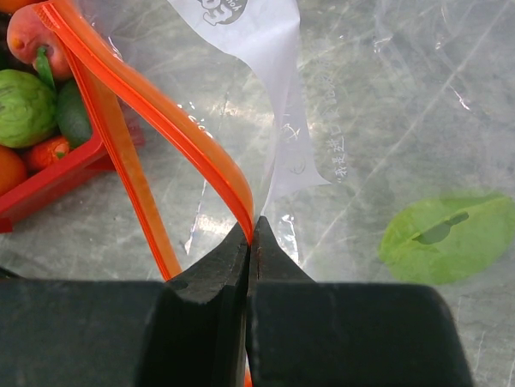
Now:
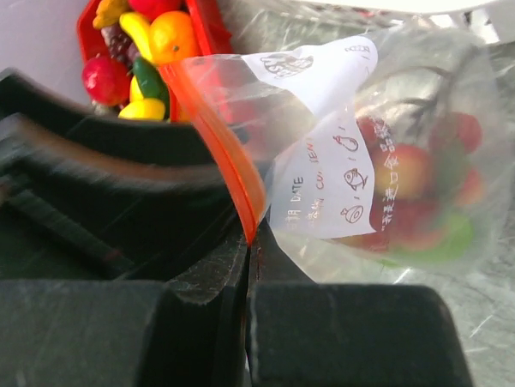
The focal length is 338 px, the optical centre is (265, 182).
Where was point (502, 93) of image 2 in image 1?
[401, 48]
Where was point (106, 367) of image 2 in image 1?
on the gripper
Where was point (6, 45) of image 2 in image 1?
out of view
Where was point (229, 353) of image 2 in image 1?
on the gripper
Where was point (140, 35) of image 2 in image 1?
out of view
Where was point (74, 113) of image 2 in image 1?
moved
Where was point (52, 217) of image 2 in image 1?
moved
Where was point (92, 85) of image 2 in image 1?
out of view
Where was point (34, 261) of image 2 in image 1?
moved
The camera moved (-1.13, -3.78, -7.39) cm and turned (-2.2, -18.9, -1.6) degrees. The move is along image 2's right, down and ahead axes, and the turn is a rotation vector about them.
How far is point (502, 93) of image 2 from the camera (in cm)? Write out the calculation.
In image 1: (401, 48)
Lens distortion: small
Without the rotation = (401, 48) rotated by (2.2, 18.9, 1.6) degrees = (567, 6)
Shift in y = 6 - 93 = -87 px
Pixels from centre = 6 - 182 = -176 px
Depth = (focal length * move down - pixels from centre * move ahead) / shift = (338 * (-3.78) - (-176) * (-7.39)) / (-87) = (-1277.64 - 1300.64) / (-87) = -2578.28 / (-87) = 29.6 cm
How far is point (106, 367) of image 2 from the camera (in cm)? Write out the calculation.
In image 1: it moves with the camera, so can't triangulate
Estimated depth: about 2.9 cm
